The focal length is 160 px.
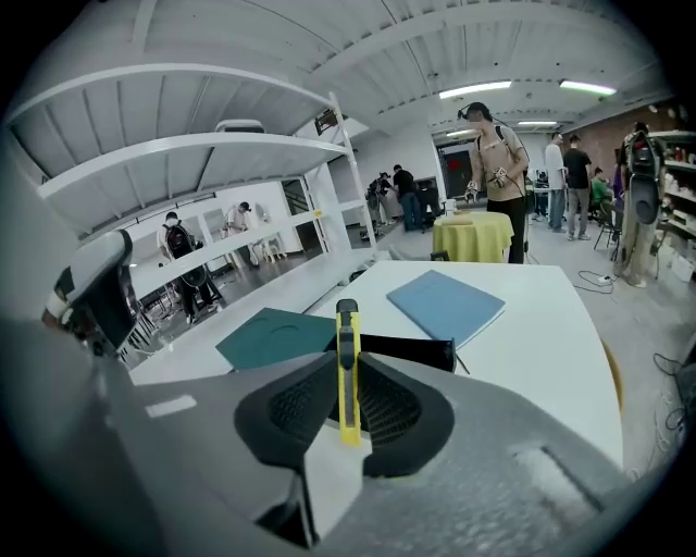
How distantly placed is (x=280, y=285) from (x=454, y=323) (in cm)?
108.3

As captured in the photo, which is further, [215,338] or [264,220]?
[264,220]

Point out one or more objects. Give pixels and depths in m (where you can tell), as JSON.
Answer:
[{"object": "yellow utility knife", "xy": [347, 364]}, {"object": "teal lid", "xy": [277, 335], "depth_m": 0.262}, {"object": "black box", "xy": [408, 351], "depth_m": 0.220}, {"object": "blue notebook", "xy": [446, 305], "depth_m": 0.296}]

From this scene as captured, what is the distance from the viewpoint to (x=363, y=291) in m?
0.465

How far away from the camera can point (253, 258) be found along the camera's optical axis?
430.4 cm

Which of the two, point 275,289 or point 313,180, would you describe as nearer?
point 275,289

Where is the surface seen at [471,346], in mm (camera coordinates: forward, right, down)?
(209, 193, 116)

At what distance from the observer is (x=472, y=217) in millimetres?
1065

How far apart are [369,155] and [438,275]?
497.8 centimetres

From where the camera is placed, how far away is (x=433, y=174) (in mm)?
3632

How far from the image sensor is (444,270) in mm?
433

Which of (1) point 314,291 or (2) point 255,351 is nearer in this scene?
(2) point 255,351

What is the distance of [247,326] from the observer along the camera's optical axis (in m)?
0.309

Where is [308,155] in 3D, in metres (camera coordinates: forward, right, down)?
(0.932, -0.265, -0.779)

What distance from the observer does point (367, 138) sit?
3796 mm

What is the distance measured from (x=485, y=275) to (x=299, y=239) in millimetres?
3831

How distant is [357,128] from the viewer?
297.0 cm

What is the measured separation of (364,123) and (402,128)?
55.56 inches
